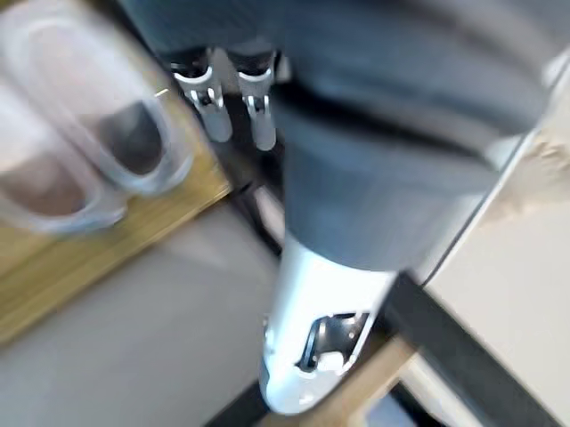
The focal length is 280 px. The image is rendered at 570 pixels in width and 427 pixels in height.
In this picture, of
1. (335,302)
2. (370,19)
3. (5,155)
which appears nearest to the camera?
(370,19)

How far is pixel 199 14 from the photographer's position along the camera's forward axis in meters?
0.077

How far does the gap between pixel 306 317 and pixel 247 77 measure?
123 mm

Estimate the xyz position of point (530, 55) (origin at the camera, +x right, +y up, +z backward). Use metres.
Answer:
(0.049, 0.036, -0.057)

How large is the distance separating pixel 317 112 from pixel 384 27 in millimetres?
20

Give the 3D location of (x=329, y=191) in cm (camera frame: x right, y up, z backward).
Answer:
(1.0, 1.0, -7.7)

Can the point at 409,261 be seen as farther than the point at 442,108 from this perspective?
Yes

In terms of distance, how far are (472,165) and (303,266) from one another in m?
0.058

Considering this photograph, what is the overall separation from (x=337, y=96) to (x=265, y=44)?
2.41 inches

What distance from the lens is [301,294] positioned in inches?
4.45

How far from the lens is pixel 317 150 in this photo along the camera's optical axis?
2.74 inches

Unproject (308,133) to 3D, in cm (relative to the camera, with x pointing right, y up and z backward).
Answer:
(0.4, 2.3, -6.8)

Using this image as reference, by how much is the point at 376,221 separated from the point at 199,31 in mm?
78

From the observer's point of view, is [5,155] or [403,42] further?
[5,155]

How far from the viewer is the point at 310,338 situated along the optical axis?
5.13 inches

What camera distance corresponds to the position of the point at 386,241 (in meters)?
0.084

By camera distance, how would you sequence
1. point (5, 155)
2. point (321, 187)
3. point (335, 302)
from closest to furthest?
1. point (321, 187)
2. point (335, 302)
3. point (5, 155)

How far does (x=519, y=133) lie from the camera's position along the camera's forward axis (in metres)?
0.069

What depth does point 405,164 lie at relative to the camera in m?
0.066

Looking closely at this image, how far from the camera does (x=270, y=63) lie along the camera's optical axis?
13.7cm

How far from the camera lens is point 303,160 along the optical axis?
75 millimetres

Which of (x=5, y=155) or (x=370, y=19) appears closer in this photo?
(x=370, y=19)

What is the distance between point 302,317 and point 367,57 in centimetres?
9.8
